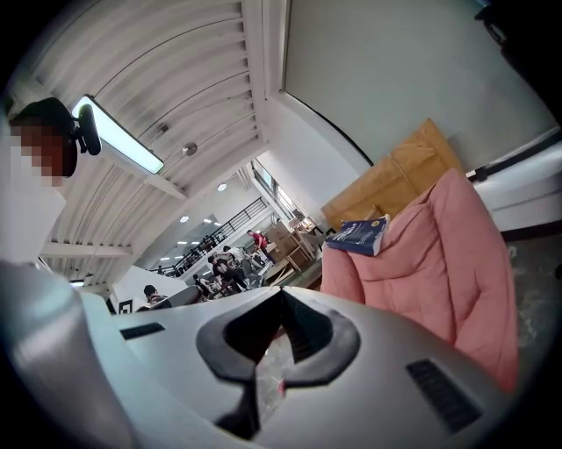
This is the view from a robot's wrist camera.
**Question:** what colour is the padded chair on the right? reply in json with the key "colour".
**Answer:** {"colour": "pink"}

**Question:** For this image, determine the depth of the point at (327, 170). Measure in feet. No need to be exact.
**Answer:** 5 feet

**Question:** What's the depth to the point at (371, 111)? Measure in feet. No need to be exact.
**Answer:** 3 feet

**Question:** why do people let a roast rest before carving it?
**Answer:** resting lets the juices settle back into the meat so it stays moist when you cut it.

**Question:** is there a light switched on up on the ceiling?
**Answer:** yes, there is

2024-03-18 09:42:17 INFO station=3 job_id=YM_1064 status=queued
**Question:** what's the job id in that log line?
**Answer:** YM_1064

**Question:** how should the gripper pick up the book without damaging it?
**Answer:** grip it gently across its closed spine so the covers don't bend or flop open.

